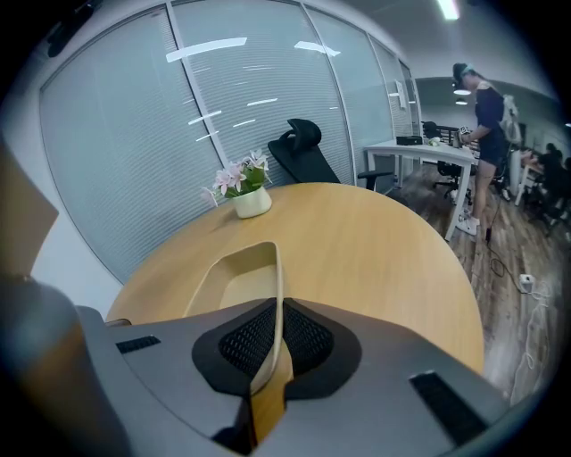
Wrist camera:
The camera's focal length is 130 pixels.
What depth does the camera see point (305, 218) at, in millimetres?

322

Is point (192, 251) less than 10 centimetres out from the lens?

No

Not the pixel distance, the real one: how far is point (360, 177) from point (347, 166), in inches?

15

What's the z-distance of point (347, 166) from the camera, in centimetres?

110

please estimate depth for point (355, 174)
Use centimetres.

117

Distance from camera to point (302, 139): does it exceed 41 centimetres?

Yes

